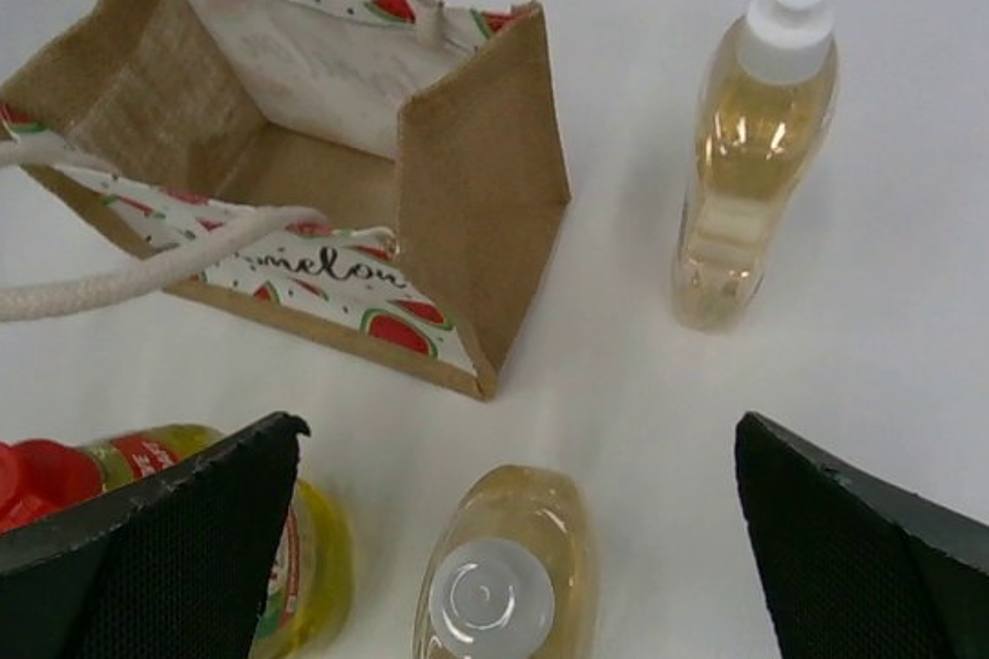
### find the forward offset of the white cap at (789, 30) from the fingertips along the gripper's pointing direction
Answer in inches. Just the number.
6.0

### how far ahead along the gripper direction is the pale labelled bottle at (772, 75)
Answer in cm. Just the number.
15.0

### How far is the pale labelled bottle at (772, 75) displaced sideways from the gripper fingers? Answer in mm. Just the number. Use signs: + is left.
-90

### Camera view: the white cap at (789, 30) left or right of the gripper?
right

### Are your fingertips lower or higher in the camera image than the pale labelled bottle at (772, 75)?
lower

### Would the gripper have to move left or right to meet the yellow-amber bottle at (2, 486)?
left

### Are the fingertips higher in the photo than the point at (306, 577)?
yes

